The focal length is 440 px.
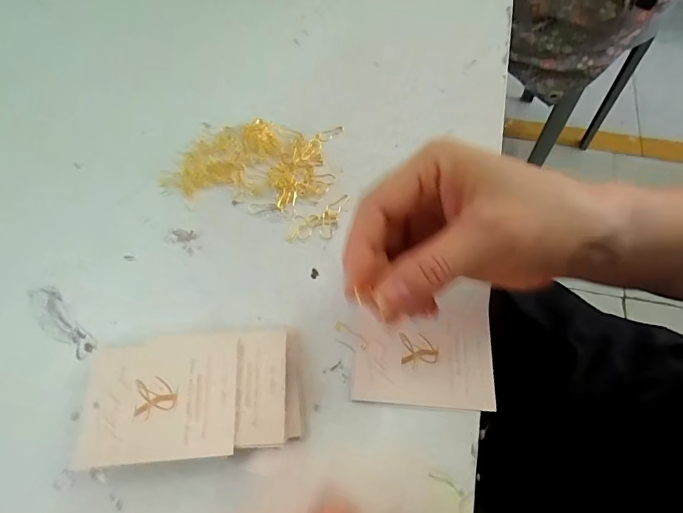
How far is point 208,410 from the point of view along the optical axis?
0.23 metres

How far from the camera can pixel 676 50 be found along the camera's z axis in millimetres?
1369

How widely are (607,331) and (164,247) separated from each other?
407 mm

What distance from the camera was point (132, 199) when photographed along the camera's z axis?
0.32m

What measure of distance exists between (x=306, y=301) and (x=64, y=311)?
0.505 ft

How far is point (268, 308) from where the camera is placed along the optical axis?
27.7cm

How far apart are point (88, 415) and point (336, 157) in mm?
226

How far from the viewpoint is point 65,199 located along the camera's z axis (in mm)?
320

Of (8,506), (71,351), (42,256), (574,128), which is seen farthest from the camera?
(574,128)

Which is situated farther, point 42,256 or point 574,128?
point 574,128

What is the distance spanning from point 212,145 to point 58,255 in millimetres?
132

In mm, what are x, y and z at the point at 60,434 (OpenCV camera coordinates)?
(-156, 98, 244)

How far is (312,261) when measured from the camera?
11.41 inches

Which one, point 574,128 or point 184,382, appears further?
point 574,128

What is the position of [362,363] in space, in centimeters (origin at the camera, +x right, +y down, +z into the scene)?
(1.2, 6.2, 25.6)

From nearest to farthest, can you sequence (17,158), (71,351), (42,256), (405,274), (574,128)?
(405,274)
(71,351)
(42,256)
(17,158)
(574,128)

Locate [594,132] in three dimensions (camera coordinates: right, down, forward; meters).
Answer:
(0.696, -0.340, 1.215)

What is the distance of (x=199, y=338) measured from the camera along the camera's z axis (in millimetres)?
249

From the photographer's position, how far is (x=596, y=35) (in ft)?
2.56

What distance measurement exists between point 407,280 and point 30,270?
0.26 m

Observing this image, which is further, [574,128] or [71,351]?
[574,128]

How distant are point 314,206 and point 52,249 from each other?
0.18 m

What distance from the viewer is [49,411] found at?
25.0cm
